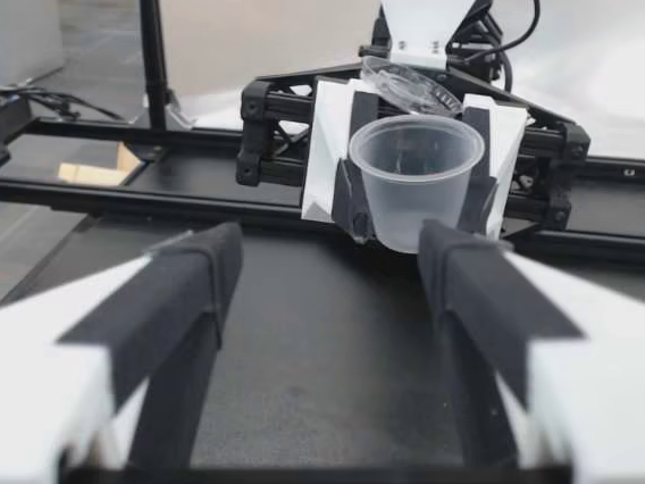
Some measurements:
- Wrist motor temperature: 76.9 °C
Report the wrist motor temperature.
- 76.9 °C
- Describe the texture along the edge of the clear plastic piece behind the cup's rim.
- Part of its edge has a ridged texture of small, closely spaced grooves.
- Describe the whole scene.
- Two blurry gripper fingers in white and black frame the foreground above a dark tabletop. Across from them, another robot arm holds a translucent plastic cup, with a clear lid open behind it. Black metal rails, cables and a pale backdrop are visible in the background.
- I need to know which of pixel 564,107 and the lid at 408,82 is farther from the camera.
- pixel 564,107
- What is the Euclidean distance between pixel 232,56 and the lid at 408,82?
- 61.8 centimeters
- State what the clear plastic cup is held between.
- The cup is held between the black-padded fingers of the gripper on the opposite robot arm.
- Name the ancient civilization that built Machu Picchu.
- The Inca
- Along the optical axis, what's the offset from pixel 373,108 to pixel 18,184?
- 43.4 centimeters
